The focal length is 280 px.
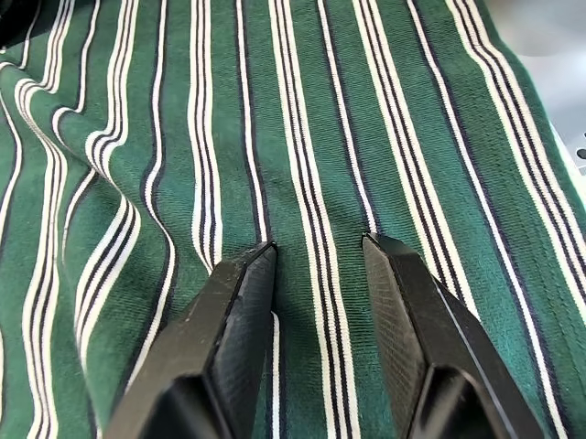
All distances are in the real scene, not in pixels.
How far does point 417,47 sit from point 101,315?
156 mm

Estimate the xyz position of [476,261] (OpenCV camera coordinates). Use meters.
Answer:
(0.057, 0.009, 0.092)

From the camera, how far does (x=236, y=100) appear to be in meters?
0.125

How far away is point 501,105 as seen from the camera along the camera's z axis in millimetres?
107

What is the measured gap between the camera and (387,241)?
0.087 meters

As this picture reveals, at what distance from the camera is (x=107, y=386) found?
3.28 inches

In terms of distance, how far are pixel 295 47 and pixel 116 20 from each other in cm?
11.1

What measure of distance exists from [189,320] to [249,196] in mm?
59

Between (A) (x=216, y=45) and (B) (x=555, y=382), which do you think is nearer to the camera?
(B) (x=555, y=382)

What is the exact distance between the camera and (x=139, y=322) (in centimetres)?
9.1

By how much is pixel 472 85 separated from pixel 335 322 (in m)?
0.105

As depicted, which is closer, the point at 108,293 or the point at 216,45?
the point at 108,293

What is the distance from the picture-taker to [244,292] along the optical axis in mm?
68

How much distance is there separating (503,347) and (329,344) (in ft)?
0.174

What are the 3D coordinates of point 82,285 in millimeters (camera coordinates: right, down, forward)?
(-75, 17, 94)

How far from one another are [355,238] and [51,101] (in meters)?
0.168

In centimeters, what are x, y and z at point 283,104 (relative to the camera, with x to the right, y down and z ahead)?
(-0.9, -5.6, 12.0)

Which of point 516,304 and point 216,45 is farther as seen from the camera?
point 216,45

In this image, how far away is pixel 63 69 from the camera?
15.1cm

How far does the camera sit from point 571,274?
0.092 meters

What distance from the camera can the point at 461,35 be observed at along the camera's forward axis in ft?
0.381
